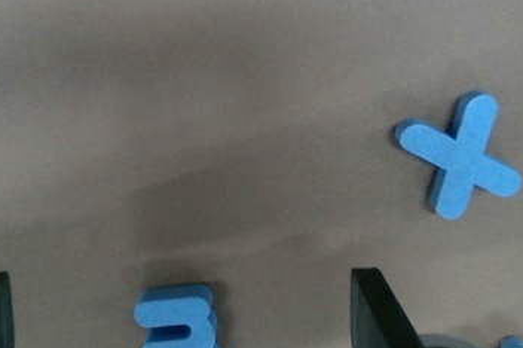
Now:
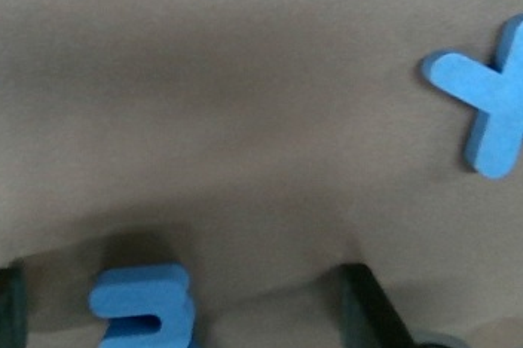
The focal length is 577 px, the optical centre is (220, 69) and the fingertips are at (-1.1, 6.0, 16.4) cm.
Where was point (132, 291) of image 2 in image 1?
[168, 306]
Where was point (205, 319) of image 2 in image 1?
[226, 326]
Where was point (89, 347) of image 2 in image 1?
out of view
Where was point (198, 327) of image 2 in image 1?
[220, 334]
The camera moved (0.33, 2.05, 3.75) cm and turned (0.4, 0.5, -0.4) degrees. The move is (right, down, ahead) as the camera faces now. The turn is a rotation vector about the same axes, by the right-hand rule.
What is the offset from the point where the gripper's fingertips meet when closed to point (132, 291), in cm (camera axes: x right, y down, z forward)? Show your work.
In image 1: (168, 306)
Lens distortion: small
Without the rotation = (168, 306) rotated by (-0.4, -0.5, 0.4) degrees = (161, 311)
Disparity in x = 161 - 132 = 29 px
Pixels from centre = 161 - 220 = -59 px
Depth = (focal length * move right - pixels from centre * move ahead) / disparity = (577 * 0.33 - (-59) * 3.75) / 29 = (190.41 - (-221.25)) / 29 = 411.66 / 29 = 14.2 cm
Right of the camera = (x - centre x) * depth / focal length = (132 - 220) * 14.2 / 577 = -2.2 cm
Down from the camera = (y - centre y) * depth / focal length = (291 - 69) * 14.2 / 577 = 5.5 cm
Offset = (right, down, depth) - fingertips = (-2.2, 5.5, 14.2) - (-1.1, 6.0, 16.4) = (-1.1, -0.5, -2.2) cm
Between the fingers? yes
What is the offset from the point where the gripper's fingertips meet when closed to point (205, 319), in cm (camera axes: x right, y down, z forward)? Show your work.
In image 1: (226, 326)
Lens distortion: small
Without the rotation = (226, 326) rotated by (-0.4, -0.5, 0.4) degrees = (219, 331)
Disparity in x = 219 - 205 = 14 px
Pixels from centre = 219 - 220 = -1 px
Depth = (focal length * move right - pixels from centre * move ahead) / disparity = (577 * 0.33 - (-1) * 3.75) / 14 = (190.41 - (-3.75)) / 14 = 194.16 / 14 = 13.9 cm
Right of the camera = (x - centre x) * depth / focal length = (205 - 220) * 13.9 / 577 = -0.4 cm
Down from the camera = (y - centre y) * depth / focal length = (319 - 69) * 13.9 / 577 = 6.0 cm
Offset = (right, down, depth) - fingertips = (-0.4, 6.0, 13.9) - (-1.1, 6.0, 16.4) = (0.7, 0.0, -2.5) cm
Between the fingers? yes
